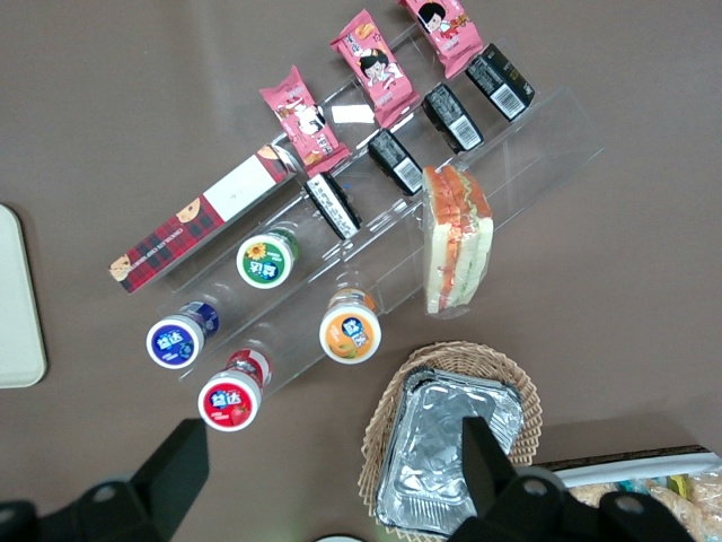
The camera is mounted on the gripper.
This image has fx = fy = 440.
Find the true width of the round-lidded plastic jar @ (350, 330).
Maybe 5.2 cm.
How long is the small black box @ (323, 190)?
Best guess, 7.2 cm.
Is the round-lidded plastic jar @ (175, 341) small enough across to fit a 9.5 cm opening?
yes
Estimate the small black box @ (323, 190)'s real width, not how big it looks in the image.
roughly 3.0 cm
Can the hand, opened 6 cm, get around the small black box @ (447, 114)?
yes
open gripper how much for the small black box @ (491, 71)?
Something like 4.0 cm.
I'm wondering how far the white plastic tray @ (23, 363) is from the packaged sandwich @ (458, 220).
Roughly 65.1 cm.
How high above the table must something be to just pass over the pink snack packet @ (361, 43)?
Its top is 6.8 cm up.
